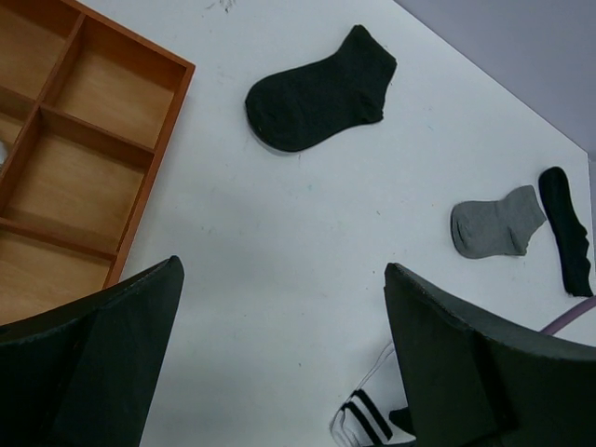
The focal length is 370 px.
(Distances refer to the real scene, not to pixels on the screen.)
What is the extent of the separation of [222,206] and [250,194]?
33 millimetres

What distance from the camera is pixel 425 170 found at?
1.709 ft

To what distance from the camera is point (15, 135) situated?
27.3 cm

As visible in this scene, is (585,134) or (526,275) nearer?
(526,275)

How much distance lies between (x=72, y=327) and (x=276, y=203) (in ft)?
1.030

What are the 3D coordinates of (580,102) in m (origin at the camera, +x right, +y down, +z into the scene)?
(0.541, -0.234, 0.686)

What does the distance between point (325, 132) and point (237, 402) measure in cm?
30.2

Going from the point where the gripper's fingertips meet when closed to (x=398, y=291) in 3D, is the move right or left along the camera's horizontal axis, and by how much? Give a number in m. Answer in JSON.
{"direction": "right", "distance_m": 0.043}

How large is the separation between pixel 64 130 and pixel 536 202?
71.1 centimetres

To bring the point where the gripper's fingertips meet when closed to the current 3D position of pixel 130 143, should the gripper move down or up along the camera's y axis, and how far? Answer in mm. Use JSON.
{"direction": "up", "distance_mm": 80}

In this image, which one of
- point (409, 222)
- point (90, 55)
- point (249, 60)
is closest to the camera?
point (90, 55)

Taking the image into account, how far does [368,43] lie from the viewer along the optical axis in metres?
0.483

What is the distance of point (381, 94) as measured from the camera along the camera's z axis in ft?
1.603

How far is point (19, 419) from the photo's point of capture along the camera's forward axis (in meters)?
0.064

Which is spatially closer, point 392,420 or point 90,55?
point 90,55

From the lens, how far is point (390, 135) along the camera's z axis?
495 mm

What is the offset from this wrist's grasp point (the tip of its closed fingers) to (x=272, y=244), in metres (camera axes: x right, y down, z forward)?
(-0.019, 0.001, 0.229)

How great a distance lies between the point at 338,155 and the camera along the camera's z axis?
17.40 inches

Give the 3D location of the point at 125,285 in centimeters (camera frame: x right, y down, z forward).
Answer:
(-5.2, 1.8, 10.9)

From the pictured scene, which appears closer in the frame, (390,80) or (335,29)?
(335,29)

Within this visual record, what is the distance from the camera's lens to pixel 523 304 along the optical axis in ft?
1.960

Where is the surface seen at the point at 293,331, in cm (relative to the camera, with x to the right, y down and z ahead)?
(-0.3, 11.0, 37.6)

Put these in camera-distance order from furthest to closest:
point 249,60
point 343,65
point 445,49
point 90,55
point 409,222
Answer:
point 445,49, point 409,222, point 343,65, point 249,60, point 90,55

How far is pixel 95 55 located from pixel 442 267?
47.4cm

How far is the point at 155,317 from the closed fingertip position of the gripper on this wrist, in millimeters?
52

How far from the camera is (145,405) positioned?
0.375 feet

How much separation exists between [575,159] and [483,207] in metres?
0.395
